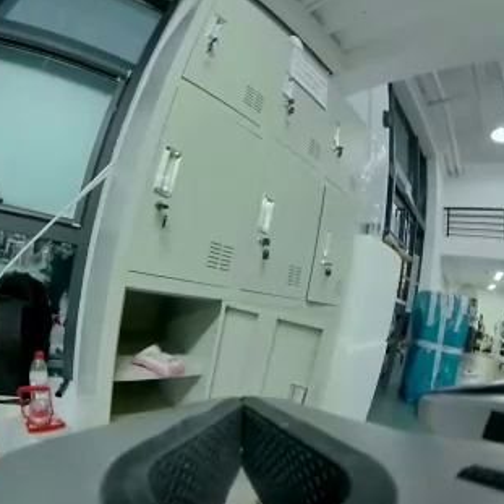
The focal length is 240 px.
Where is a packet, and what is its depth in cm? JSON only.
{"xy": [158, 358], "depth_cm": 58.4}
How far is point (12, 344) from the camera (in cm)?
58.7
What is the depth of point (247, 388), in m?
0.558
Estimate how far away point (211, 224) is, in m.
0.556
